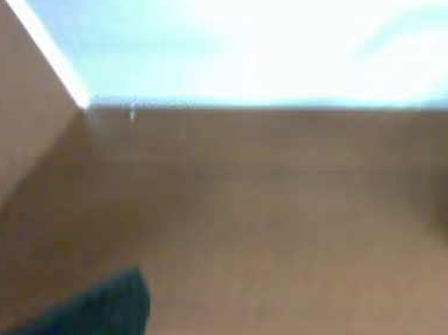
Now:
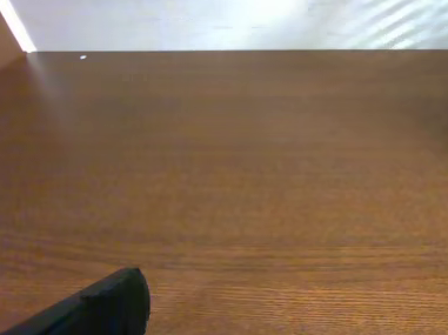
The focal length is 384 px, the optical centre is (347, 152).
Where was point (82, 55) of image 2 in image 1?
[132, 112]
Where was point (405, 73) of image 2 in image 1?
[403, 139]
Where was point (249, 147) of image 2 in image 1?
[284, 223]
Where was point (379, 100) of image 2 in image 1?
[381, 172]
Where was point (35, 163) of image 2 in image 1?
[126, 237]
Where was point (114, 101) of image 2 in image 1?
[170, 169]
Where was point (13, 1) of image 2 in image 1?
[72, 70]
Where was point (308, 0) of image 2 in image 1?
[322, 72]
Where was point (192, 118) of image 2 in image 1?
[235, 190]
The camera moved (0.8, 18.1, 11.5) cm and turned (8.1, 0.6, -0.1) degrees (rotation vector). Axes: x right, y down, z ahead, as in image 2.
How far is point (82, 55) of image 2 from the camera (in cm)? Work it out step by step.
Match in image 1: (132, 112)
Lens distortion: small
With the camera's turn undone = (132, 112) rotated by (-8.1, -0.6, 0.1) degrees = (128, 166)
Shift in y = 166 − 55 = 111 px
Pixels from centre = 166 − 152 = 14 px
Depth = (focal length × move down − pixels from centre × move ahead) ÷ shift = (384 × 18.1 − 14 × 11.5) ÷ 111 = (6950.4 − 161) ÷ 111 = 6789.4 ÷ 111 = 61.2 cm
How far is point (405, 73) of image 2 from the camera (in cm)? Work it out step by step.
Match in image 1: (403, 139)
Lens distortion: small
With the camera's turn undone = (403, 139) rotated by (-8.1, -0.6, 0.1) degrees = (399, 194)
Shift in y = 194 − 73 = 121 px
Pixels from centre = 194 − 152 = 42 px
Depth = (focal length × move down − pixels from centre × move ahead) ÷ shift = (384 × 18.1 − 42 × 11.5) ÷ 121 = (6950.4 − 483) ÷ 121 = 6467.4 ÷ 121 = 53.4 cm
